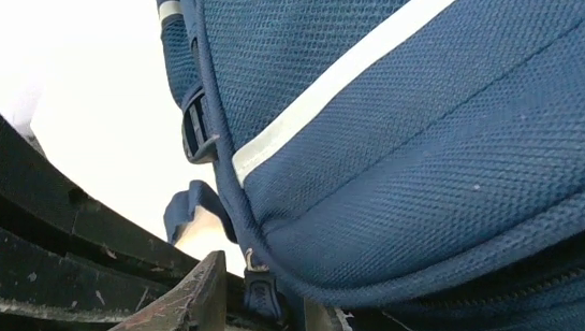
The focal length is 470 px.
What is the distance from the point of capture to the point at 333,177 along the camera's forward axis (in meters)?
0.112

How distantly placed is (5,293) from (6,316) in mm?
16

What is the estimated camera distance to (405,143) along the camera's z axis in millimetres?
102

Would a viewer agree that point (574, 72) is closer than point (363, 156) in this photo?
Yes

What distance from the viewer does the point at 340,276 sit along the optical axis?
103 mm

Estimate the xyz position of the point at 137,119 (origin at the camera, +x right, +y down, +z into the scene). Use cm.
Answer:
(-12.7, -3.7, 37.8)

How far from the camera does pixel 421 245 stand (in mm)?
91

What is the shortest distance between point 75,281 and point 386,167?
3.53 inches

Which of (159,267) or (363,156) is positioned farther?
(159,267)

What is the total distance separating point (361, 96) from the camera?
0.362ft

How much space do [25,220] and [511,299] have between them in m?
0.123

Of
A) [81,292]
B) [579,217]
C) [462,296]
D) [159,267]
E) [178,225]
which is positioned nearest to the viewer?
[579,217]

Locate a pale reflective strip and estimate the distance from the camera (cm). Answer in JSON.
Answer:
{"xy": [360, 54], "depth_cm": 11.2}

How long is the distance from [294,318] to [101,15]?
0.409 metres

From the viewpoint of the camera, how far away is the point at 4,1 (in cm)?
49.3

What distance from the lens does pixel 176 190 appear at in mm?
327

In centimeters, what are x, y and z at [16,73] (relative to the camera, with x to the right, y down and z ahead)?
(-32.1, -10.6, 53.3)

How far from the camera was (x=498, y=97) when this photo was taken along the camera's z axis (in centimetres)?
9.1
